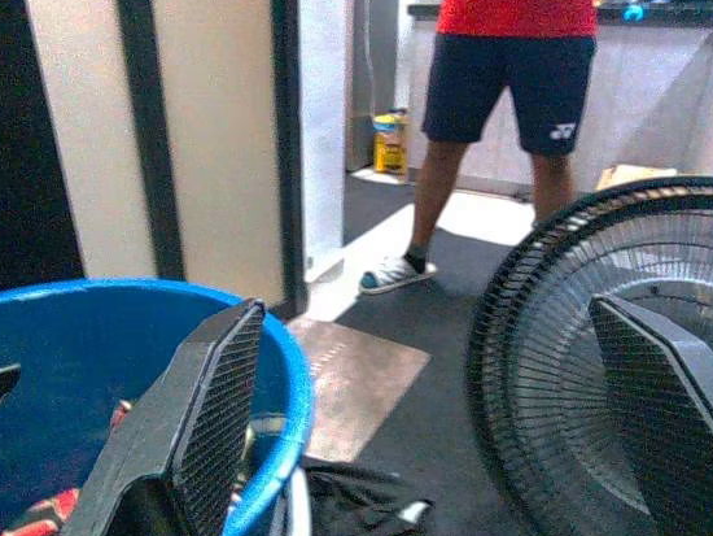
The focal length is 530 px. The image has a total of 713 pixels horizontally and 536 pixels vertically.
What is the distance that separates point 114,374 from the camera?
1.525 ft

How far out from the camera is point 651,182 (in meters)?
0.39

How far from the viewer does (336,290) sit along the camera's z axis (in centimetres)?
149.3

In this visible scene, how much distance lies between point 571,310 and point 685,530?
387 millimetres

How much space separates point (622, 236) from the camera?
0.42 m

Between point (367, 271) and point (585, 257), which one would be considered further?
point (367, 271)

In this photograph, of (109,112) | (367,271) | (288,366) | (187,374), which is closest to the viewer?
(187,374)

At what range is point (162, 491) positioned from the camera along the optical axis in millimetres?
68

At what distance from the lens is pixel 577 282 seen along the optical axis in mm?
438

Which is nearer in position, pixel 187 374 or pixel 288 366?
pixel 187 374

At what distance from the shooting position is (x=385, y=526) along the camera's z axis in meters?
0.57

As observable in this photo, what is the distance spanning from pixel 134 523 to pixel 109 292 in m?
0.41

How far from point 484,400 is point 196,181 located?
0.76 m

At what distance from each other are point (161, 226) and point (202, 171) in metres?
0.14

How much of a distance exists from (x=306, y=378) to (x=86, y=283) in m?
0.22

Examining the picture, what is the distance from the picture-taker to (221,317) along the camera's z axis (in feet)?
0.35

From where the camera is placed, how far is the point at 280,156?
119.3cm

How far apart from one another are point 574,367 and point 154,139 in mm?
817

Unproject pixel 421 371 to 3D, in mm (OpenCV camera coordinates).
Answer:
(145, 230, 1170)

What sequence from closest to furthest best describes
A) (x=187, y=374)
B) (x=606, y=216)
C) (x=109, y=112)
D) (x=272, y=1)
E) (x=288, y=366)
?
(x=187, y=374), (x=288, y=366), (x=606, y=216), (x=109, y=112), (x=272, y=1)

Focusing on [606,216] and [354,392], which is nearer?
[606,216]

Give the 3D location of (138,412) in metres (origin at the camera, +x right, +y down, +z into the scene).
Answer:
(-0.033, 0.022, 0.081)

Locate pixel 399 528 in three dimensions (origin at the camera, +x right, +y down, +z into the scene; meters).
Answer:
(0.047, 0.278, 0.570)
